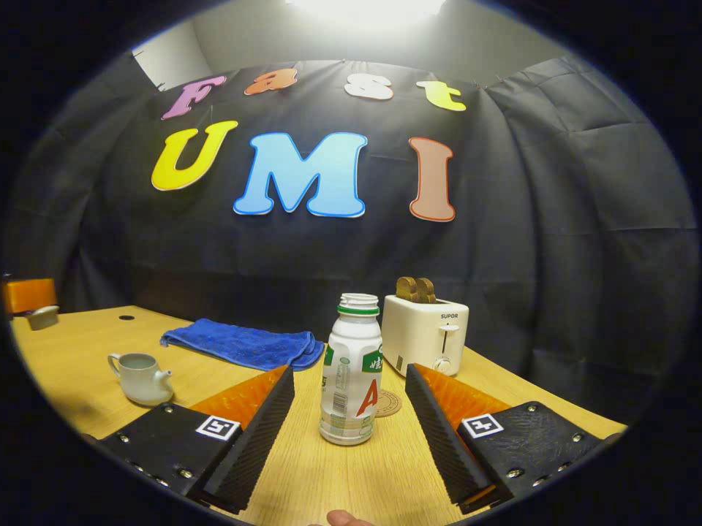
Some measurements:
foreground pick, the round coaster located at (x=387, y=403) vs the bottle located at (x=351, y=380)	The bottle
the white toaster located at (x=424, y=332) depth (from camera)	14.5 in
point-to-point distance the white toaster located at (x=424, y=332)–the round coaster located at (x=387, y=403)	5.9 in
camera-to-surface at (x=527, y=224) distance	24.9 in
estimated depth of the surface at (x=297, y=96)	23.8 in
